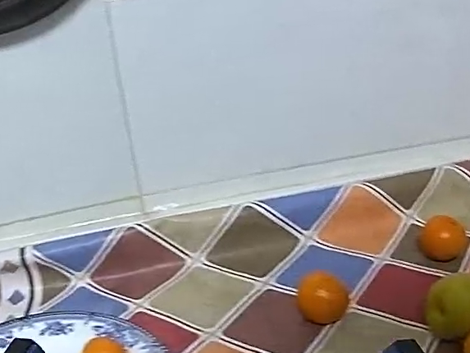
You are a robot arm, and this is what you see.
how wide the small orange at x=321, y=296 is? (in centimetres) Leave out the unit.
4.0
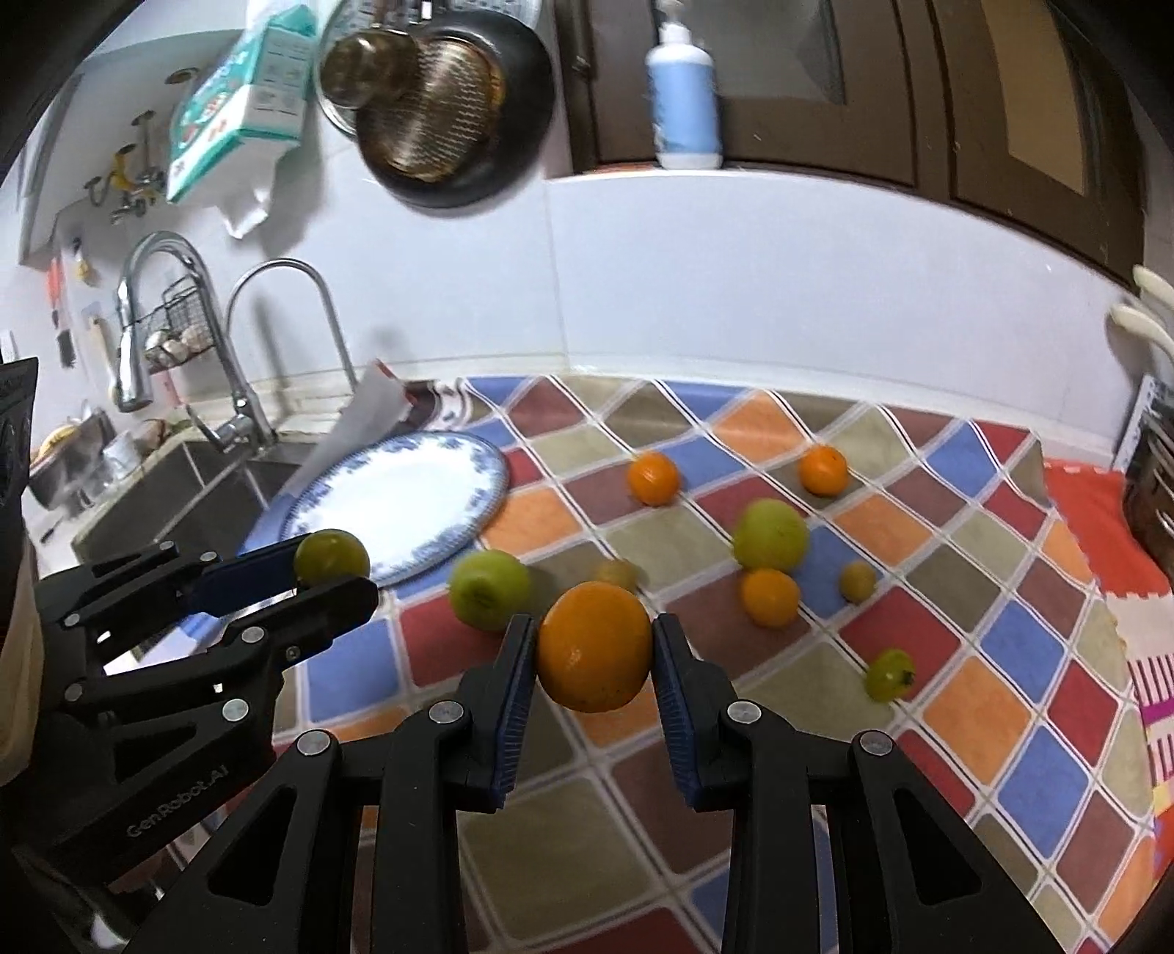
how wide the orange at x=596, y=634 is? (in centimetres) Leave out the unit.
2.9
